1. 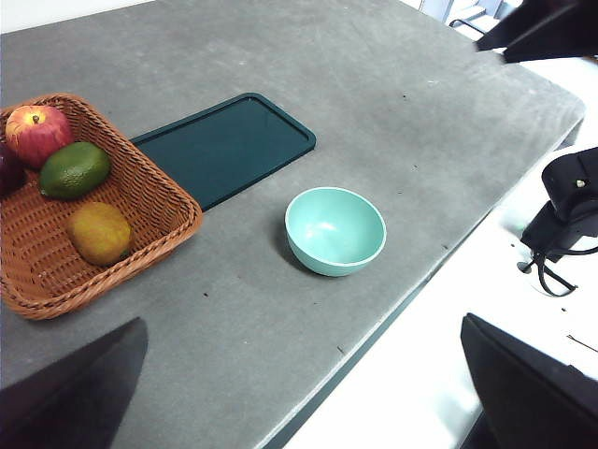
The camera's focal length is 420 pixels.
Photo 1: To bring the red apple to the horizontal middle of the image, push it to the right.
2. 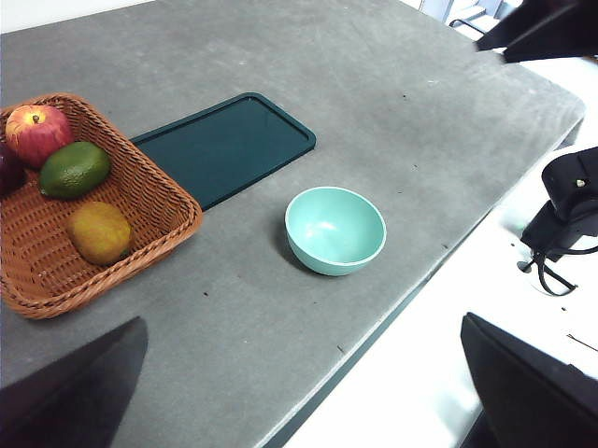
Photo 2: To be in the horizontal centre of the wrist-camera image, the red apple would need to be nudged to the right.
